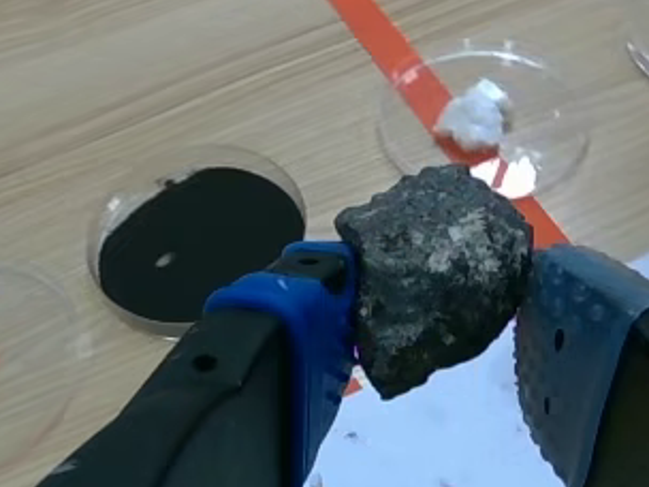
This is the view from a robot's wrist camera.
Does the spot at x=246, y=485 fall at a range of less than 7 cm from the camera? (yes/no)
no
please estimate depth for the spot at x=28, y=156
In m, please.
about 0.378 m
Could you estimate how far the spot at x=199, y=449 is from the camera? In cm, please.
about 9.1 cm
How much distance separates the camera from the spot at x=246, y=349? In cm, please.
about 10.6 cm
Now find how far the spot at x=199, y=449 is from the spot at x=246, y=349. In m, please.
about 0.018 m
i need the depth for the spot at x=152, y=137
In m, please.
about 0.379 m
